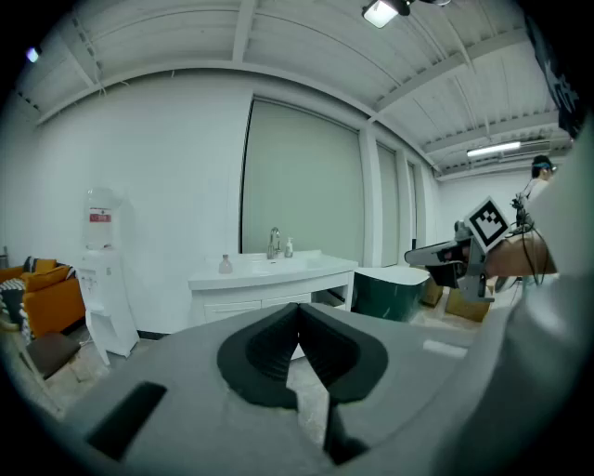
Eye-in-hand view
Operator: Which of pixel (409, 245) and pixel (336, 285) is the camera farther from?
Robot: Pixel (409, 245).
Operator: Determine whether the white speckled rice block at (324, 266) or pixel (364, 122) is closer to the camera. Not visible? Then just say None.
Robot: None
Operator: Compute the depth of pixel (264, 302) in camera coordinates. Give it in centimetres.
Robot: 70 centimetres.
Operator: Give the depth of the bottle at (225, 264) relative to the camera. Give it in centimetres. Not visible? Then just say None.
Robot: 75 centimetres.
